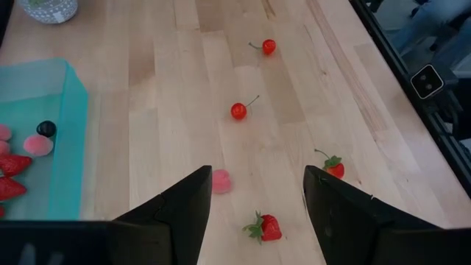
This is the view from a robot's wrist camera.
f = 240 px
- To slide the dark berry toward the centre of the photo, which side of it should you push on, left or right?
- left
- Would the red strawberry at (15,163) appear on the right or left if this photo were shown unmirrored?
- left
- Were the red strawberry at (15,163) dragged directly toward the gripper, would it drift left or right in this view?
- right
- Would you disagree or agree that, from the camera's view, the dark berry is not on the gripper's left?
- disagree
